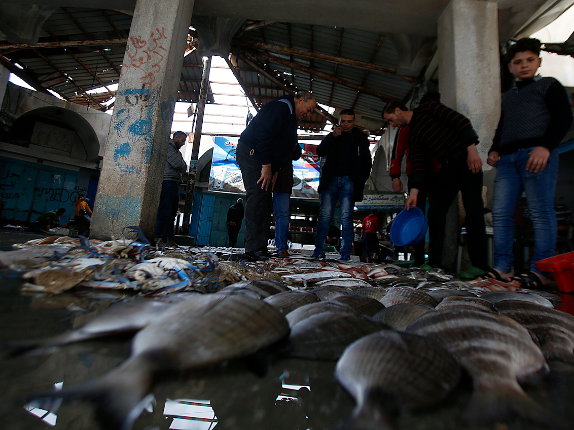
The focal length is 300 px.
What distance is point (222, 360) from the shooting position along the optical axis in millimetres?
636

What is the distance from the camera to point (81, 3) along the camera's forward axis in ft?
15.0

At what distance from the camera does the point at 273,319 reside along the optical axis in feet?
2.61

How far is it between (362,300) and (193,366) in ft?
2.57

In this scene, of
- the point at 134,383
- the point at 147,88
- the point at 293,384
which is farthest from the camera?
the point at 147,88

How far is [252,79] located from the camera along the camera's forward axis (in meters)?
11.2

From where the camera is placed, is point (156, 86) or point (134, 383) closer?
point (134, 383)

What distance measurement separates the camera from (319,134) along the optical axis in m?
15.2

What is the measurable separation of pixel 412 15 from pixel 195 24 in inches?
152

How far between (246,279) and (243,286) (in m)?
0.61

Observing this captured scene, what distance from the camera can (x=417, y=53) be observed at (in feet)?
18.8

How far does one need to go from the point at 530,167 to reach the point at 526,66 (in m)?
0.94

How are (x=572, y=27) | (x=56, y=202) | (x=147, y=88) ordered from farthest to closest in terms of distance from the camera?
1. (x=56, y=202)
2. (x=572, y=27)
3. (x=147, y=88)

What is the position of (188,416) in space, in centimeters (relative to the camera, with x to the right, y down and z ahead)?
(-17, 34, 50)

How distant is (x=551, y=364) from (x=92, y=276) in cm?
189

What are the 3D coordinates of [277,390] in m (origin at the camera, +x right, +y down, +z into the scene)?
(-0.02, 0.36, 0.62)

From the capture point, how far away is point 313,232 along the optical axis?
1172cm

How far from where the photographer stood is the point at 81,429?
43cm

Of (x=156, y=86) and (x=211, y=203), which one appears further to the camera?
(x=211, y=203)

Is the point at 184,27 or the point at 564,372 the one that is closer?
the point at 564,372

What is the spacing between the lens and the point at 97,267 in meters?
1.61

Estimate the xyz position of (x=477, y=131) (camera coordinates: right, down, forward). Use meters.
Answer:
(2.27, -1.00, 3.68)

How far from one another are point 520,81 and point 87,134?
50.8 feet
